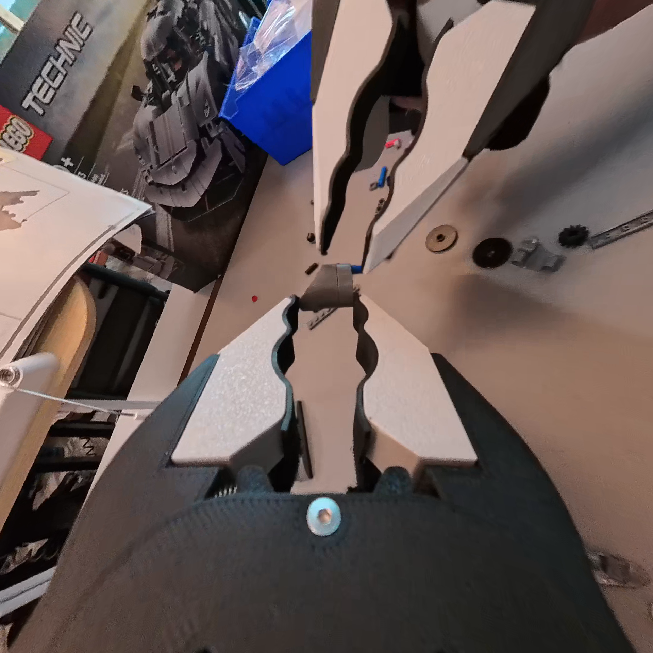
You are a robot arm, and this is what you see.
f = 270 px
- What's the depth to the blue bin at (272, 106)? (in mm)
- The depth is 334 mm.
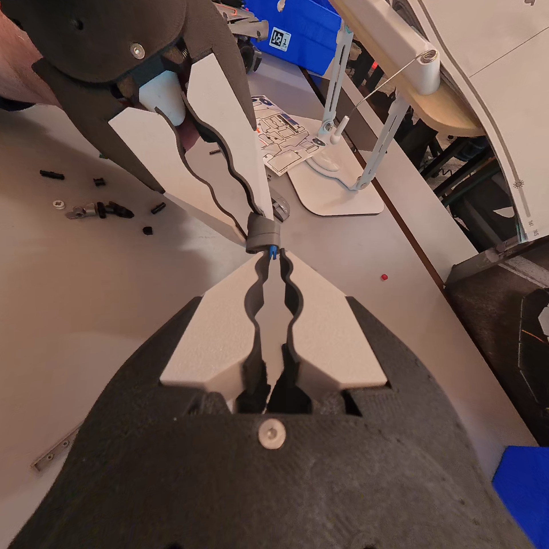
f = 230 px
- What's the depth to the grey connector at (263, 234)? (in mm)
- The depth is 146 mm.
